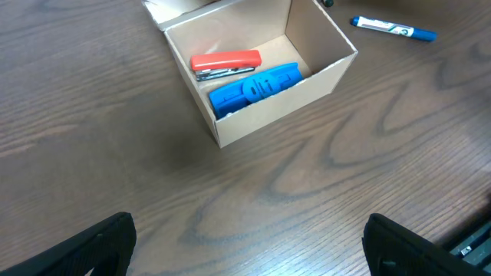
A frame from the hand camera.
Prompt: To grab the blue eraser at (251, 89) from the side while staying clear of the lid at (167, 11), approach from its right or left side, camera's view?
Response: right

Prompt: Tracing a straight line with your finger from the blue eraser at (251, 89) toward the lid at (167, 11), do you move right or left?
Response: left

